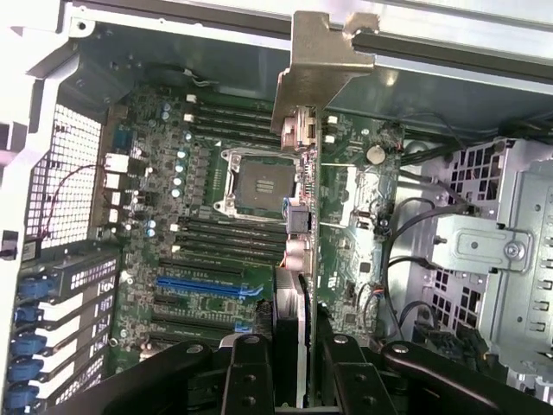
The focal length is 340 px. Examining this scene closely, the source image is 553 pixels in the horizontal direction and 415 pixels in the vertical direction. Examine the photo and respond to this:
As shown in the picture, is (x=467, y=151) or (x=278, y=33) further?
(x=467, y=151)

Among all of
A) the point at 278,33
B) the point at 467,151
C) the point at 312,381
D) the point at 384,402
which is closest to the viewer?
the point at 384,402

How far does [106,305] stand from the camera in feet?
1.14

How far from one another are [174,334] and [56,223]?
6.70 inches

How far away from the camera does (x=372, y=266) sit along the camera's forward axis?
37.3cm

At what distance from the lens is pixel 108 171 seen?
334mm

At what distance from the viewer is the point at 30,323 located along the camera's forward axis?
0.830 feet

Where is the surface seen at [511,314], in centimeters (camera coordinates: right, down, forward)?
(20.9, 9.1, 29.9)

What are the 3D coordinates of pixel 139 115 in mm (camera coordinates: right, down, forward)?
(-146, -103, 362)

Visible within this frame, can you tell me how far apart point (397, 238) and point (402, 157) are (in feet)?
0.30

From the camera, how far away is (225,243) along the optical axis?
0.37 m

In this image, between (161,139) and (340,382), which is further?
(161,139)

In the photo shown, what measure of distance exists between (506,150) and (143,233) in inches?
14.26

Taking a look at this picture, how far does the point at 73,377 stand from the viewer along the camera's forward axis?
0.30m

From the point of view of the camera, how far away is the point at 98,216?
1.117 feet

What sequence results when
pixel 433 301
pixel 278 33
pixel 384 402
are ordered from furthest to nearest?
pixel 433 301
pixel 278 33
pixel 384 402

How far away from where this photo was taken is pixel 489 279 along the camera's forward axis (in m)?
0.30

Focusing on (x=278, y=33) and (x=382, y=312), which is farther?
(x=382, y=312)

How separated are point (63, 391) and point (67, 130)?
21.8 centimetres

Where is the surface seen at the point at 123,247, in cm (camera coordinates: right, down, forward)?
(-16.5, 3.9, 36.6)

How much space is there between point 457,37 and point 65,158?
42.5 centimetres

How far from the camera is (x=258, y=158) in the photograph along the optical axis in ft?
1.20

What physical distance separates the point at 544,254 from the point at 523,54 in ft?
0.79
